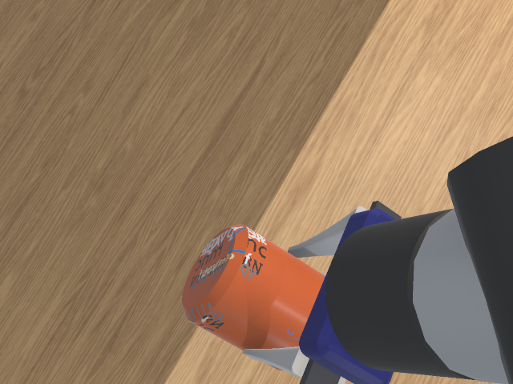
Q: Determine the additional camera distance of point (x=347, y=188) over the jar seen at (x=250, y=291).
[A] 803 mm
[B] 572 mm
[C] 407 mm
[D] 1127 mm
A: C
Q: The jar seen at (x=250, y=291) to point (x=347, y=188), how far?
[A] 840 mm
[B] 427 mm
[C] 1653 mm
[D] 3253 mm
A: B
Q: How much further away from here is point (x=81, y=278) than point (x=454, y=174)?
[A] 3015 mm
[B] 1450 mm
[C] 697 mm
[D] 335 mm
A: B
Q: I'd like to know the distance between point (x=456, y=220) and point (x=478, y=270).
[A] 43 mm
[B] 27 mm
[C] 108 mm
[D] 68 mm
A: A
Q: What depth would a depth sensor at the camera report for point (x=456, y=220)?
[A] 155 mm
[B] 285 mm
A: B
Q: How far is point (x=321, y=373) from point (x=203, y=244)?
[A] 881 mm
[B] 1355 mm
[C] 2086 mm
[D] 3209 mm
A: B
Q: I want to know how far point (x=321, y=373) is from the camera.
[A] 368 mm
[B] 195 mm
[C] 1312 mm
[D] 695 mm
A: A
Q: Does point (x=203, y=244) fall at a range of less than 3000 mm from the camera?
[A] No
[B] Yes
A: B
